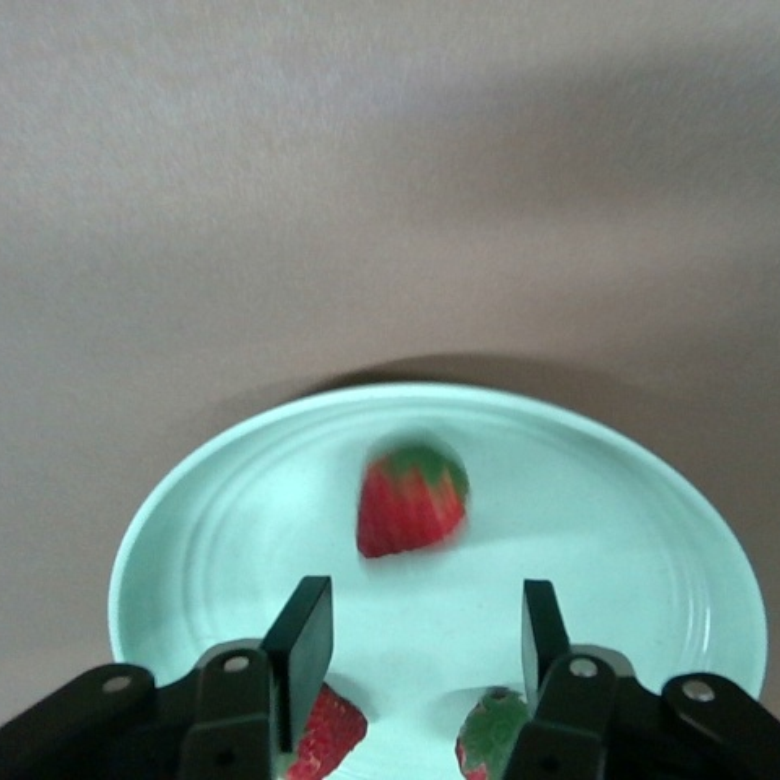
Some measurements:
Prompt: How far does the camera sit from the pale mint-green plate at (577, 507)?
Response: 191 millimetres.

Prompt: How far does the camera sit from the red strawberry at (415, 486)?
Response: 186 millimetres.

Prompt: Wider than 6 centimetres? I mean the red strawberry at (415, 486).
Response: No.

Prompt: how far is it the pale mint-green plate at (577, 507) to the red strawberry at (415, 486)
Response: 50 millimetres.

